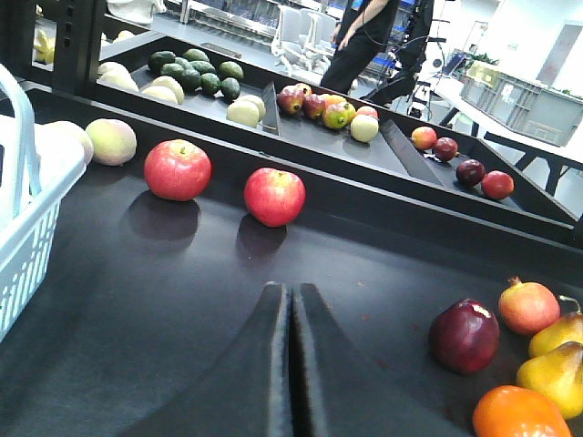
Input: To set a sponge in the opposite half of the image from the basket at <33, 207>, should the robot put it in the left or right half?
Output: Right
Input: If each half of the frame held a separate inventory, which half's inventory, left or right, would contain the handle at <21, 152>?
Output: Left
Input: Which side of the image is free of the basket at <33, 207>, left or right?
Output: Right
